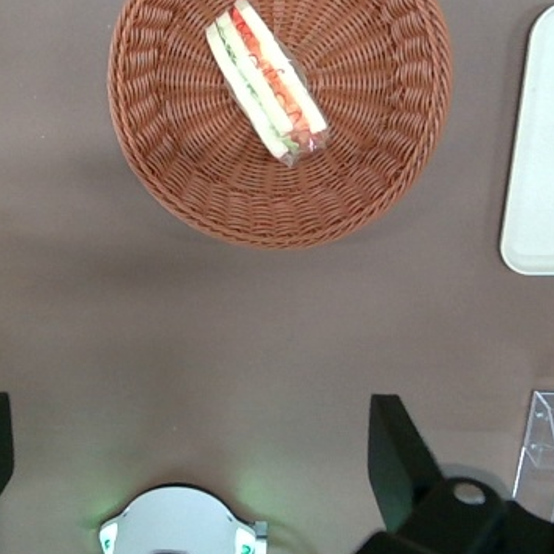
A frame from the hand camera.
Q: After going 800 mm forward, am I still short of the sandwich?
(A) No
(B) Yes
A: (A)
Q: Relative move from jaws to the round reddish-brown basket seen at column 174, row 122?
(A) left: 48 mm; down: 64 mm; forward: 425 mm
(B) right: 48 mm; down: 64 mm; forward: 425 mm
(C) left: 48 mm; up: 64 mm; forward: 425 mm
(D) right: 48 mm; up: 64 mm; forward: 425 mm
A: (C)
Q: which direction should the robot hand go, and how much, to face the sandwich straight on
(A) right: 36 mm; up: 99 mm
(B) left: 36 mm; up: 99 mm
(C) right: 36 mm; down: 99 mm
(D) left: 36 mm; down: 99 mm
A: (A)
